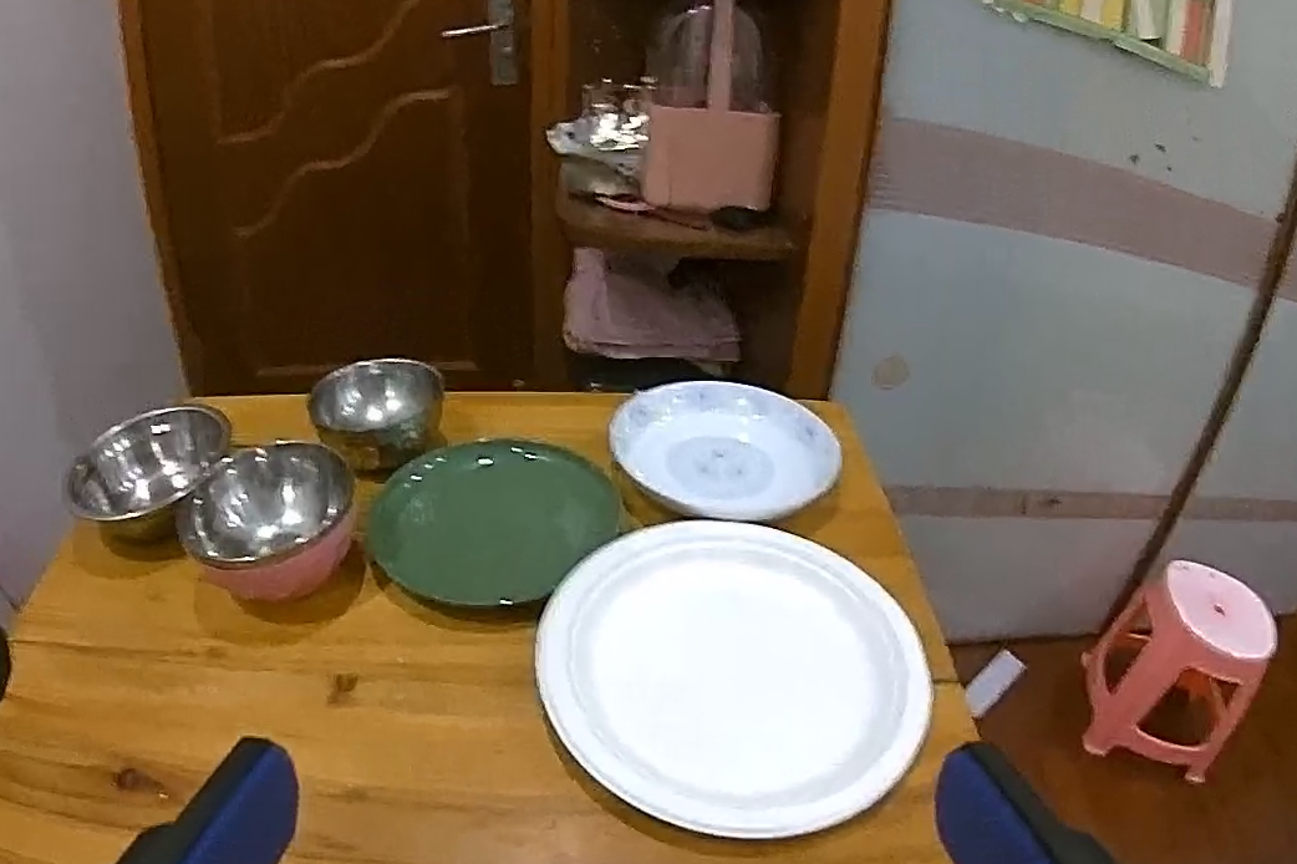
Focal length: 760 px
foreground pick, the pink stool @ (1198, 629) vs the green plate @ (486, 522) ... The green plate
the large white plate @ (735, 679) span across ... 23 cm
